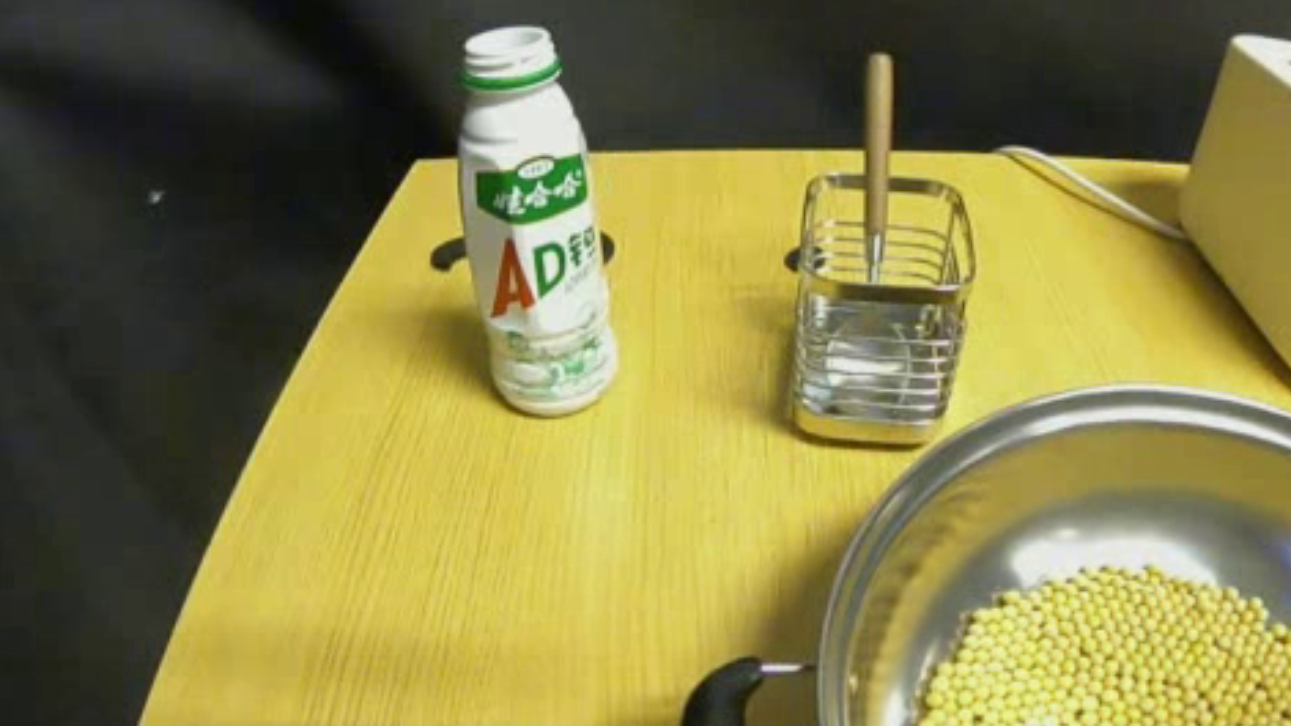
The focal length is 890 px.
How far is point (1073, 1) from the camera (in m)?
0.669
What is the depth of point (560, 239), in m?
0.358
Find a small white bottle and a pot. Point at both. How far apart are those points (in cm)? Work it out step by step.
Small white bottle: pixel (524, 152), depth ≈ 33.1 cm
Pot: pixel (1133, 475), depth ≈ 33.2 cm
Gap across the image ≈ 28.2 cm
Depth gap = 33.2 − 33.1 = 0.1 cm
Total distance = √(gap across the image² + depth gap²) = √(28.2² + 0.1²) = 28.2 cm
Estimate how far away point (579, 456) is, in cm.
39.7
